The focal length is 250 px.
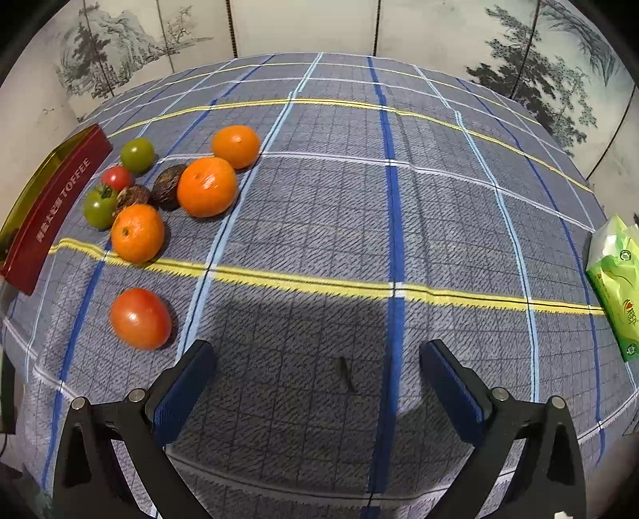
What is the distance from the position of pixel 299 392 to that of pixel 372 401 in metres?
0.03

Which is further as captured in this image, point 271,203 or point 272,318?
point 271,203

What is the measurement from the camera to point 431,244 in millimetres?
139

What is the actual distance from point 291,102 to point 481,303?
0.890ft

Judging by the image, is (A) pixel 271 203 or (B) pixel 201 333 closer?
(B) pixel 201 333

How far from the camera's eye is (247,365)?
0.11 m

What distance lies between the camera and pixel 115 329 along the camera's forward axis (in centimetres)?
8.9

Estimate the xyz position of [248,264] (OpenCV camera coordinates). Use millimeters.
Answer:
(-39, -4, 133)

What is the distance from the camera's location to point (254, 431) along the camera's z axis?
93 mm

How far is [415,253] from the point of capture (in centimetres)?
13.5

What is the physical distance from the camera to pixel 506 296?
0.397 ft

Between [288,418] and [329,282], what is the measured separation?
0.233ft

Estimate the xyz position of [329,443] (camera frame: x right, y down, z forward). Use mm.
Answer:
(5, 77, 90)

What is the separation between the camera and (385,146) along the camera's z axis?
18.6cm

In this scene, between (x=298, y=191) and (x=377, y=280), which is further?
(x=298, y=191)

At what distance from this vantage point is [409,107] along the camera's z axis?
231 millimetres

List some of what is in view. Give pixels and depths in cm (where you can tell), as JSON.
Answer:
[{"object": "folding screen", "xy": [551, 68]}, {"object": "green tissue pack", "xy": [617, 284]}, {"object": "red toffee tin", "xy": [56, 208]}, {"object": "plaid tablecloth", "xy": [320, 224], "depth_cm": 14.5}]

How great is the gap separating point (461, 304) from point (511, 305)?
0.04 metres
